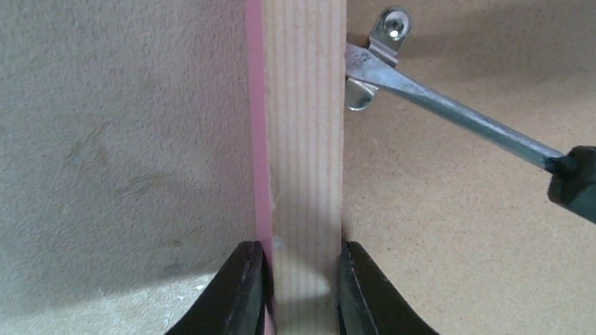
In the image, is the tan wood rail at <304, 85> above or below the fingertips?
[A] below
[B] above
[B] above
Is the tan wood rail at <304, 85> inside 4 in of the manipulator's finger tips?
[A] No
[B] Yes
[B] Yes
